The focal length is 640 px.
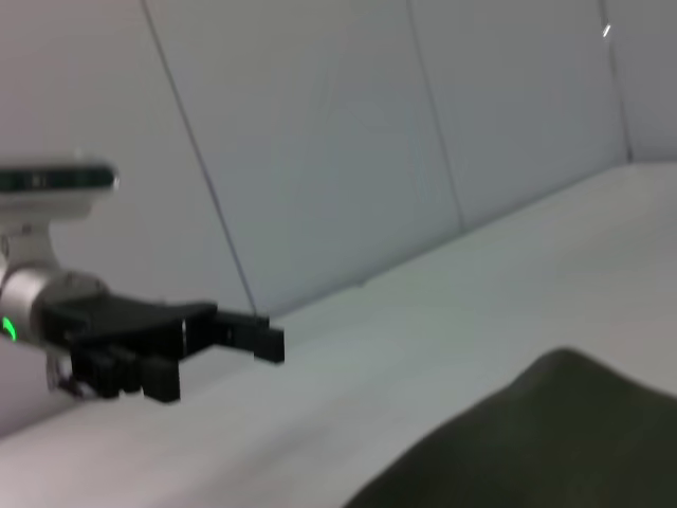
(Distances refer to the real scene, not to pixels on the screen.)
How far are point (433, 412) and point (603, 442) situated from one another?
0.480 feet

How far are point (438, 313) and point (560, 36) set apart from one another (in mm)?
609

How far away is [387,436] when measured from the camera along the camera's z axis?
534 millimetres

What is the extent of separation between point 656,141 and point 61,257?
98.8 centimetres

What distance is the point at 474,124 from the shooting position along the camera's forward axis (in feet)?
3.478

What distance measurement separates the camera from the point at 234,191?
90.3 cm

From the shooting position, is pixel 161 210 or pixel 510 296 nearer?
pixel 510 296

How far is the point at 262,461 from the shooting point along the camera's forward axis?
55.5 centimetres

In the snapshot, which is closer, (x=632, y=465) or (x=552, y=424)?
(x=632, y=465)

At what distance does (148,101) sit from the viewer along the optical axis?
83.3 centimetres

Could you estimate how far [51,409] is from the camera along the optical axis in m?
0.854

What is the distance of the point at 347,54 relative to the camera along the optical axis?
3.089 ft

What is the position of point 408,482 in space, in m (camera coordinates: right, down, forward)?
(0.047, 0.164, 0.465)

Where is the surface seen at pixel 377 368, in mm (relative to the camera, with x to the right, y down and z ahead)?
(35, 120, 677)

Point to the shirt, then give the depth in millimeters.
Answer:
(549,443), 460 millimeters

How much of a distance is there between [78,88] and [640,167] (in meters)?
0.921

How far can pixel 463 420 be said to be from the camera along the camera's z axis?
52.2cm

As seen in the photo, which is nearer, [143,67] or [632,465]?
[632,465]
